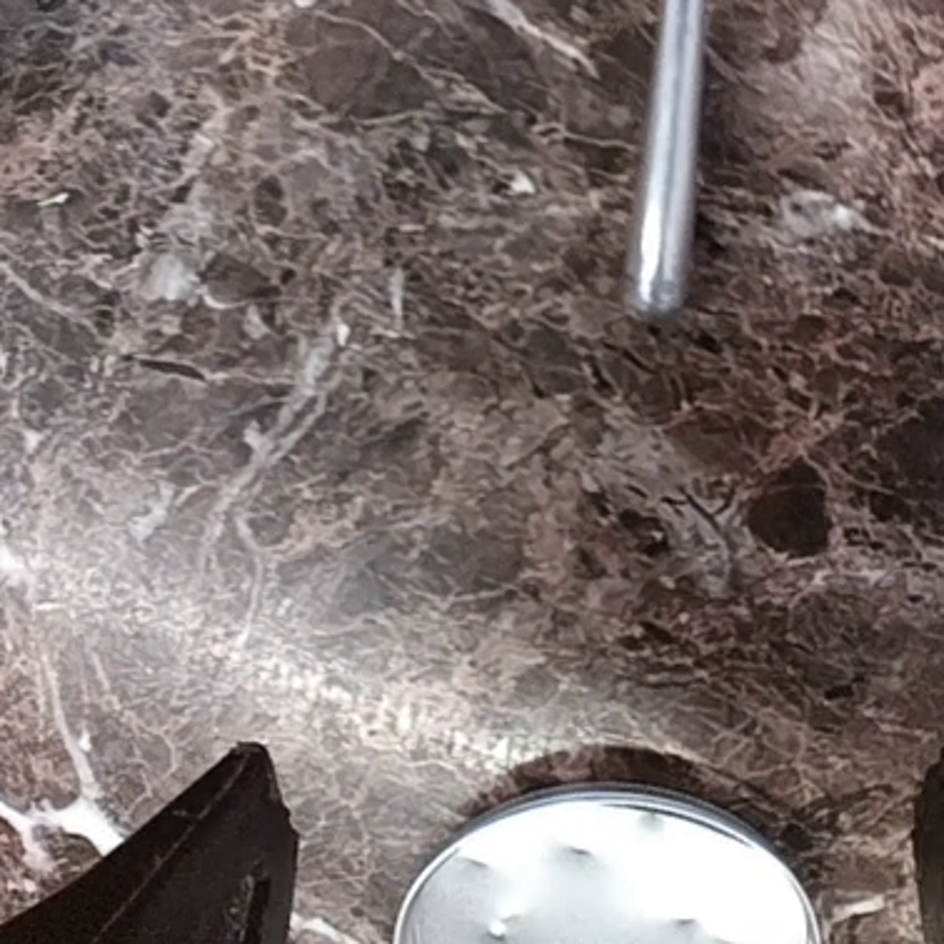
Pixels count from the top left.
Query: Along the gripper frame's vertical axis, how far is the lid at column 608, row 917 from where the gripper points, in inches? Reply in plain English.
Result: Move 3.1 in down.
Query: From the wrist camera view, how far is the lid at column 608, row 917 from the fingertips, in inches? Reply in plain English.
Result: My estimate: 3.3 in.
